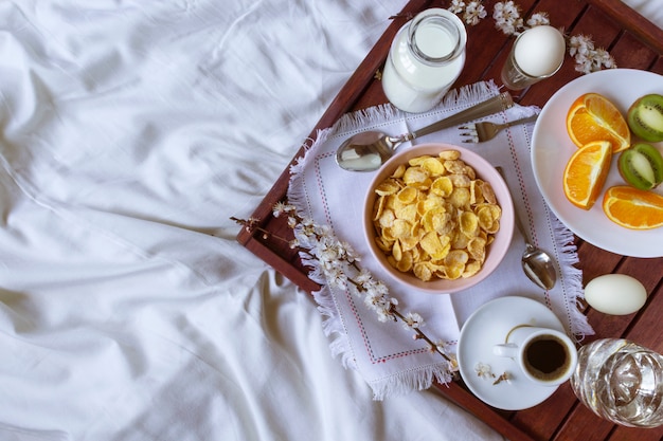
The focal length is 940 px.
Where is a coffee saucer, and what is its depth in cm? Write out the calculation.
Position in the image: (494, 365)
Edge pixels: (498, 407), (505, 297)
Size in the image = √((505 - 498)² + (407 - 297)²) = 110 px
Actual size ≈ 10.6 cm
Distance from the camera = focal length × actual size / size in the image = 940 × 10.6 / 110 = 90.6 cm
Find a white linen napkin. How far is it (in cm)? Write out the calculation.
Position in the image: (441, 310)
Edge pixels: (393, 392), (466, 88)
Size in the image = √((466 - 393)² + (392 - 88)²) = 313 px
Actual size ≈ 30.8 cm
Distance from the camera = focal length × actual size / size in the image = 940 × 30.8 / 313 = 92.5 cm
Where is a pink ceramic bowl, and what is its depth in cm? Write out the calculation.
Position in the image: (490, 249)
Edge pixels: (370, 185), (507, 247)
Size in the image = √((507 - 370)² + (247 - 185)²) = 150 px
Actual size ≈ 14.2 cm
Distance from the camera = focal length × actual size / size in the image = 940 × 14.2 / 150 = 89.0 cm
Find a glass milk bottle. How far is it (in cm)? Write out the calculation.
Position in the image: (425, 60)
Edge pixels: (399, 108), (449, 12)
Size in the image = √((449 - 399)² + (108 - 12)²) = 108 px
Actual size ≈ 10.1 cm
Distance from the camera = focal length × actual size / size in the image = 940 × 10.1 / 108 = 87.9 cm
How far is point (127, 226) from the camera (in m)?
0.947
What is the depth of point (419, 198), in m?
0.884
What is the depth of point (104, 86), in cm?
97.3
